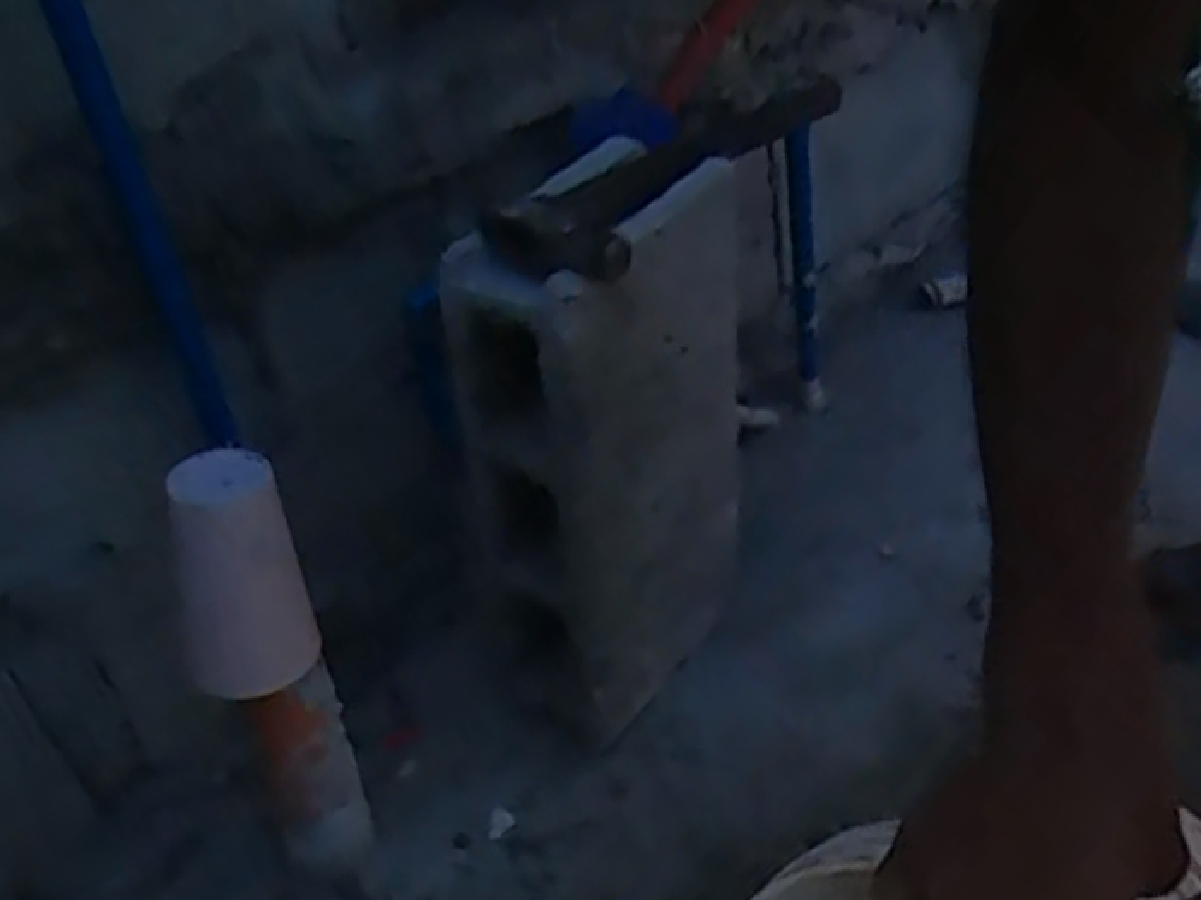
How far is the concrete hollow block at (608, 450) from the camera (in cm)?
82.7
